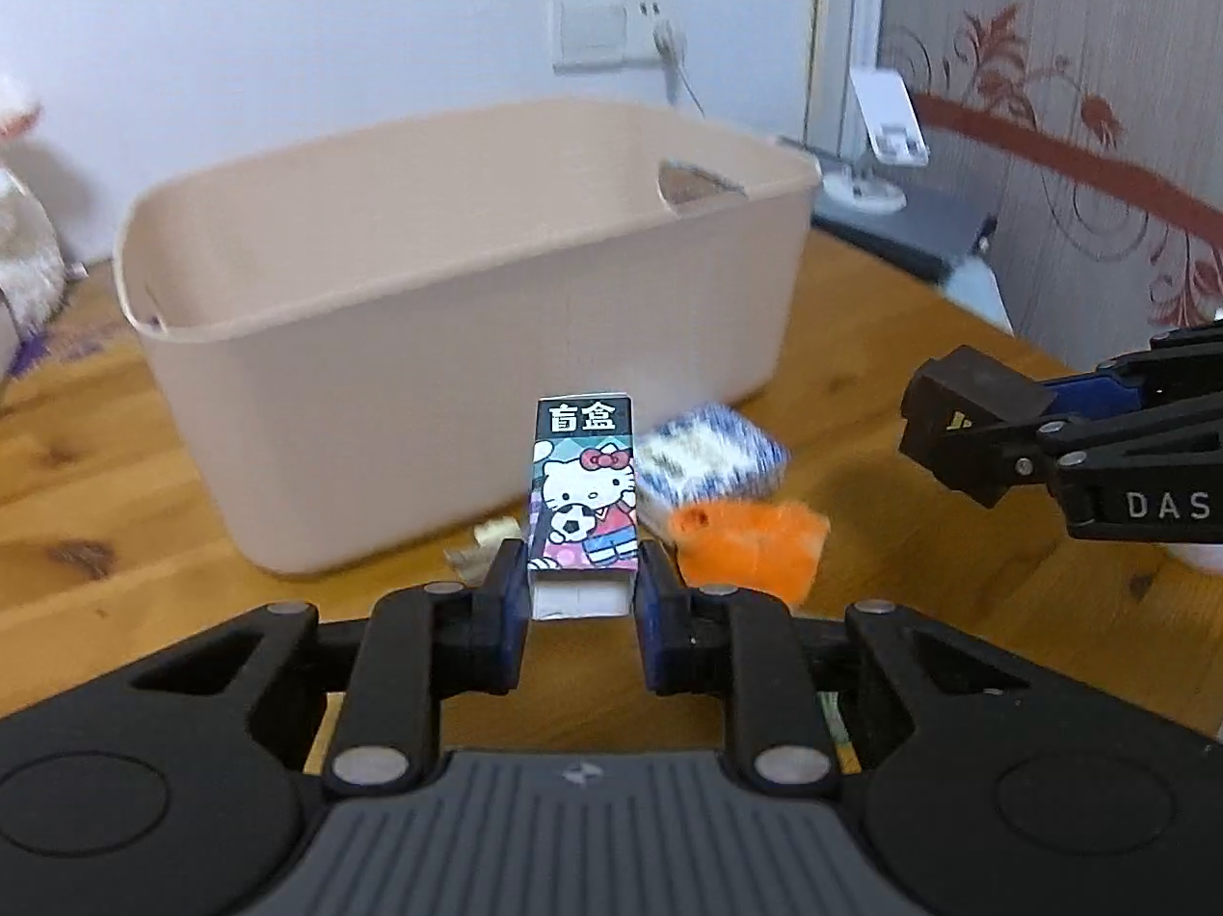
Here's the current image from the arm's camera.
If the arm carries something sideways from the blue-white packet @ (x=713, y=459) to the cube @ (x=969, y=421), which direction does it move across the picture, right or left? Right.
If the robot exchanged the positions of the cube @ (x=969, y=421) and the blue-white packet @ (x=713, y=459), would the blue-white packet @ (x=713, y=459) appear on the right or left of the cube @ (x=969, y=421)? Right.
